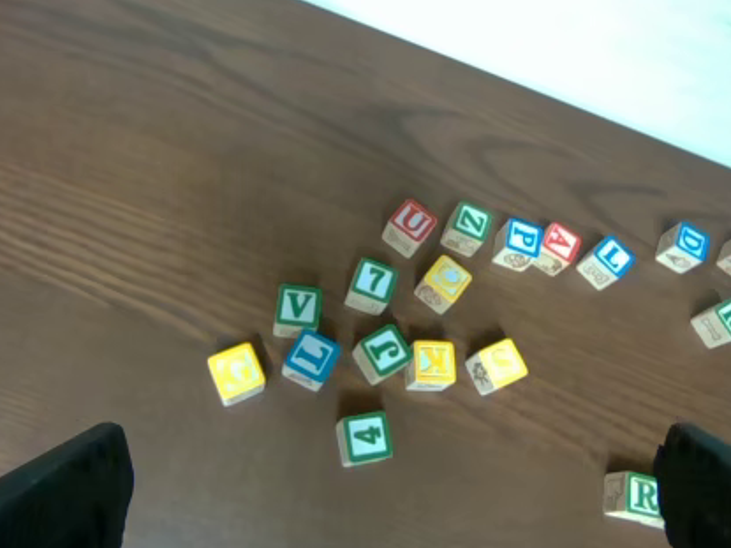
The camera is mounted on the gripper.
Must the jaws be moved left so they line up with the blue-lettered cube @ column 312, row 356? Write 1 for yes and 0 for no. 1
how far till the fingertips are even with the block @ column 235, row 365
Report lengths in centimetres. That'd be 24 cm.
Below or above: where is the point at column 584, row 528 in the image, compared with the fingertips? In the image, the point at column 584, row 528 is below the fingertips.
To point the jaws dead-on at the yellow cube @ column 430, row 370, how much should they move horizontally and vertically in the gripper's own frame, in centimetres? The alignment correction needed for the yellow cube @ column 430, row 370 in the gripper's own frame is 3 cm right and 18 cm down.
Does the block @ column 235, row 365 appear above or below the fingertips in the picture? The block @ column 235, row 365 appears above the fingertips in the picture.
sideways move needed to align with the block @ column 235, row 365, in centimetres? I'd say 10 cm left.
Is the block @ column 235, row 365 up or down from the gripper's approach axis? In the tool frame, pointing straight at the block @ column 235, row 365 requires the gripper to move down.
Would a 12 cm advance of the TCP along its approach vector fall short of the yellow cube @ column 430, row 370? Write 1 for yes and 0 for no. 1
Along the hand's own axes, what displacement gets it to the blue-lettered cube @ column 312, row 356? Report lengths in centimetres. The gripper should go 5 cm left, 17 cm down and 25 cm forward.
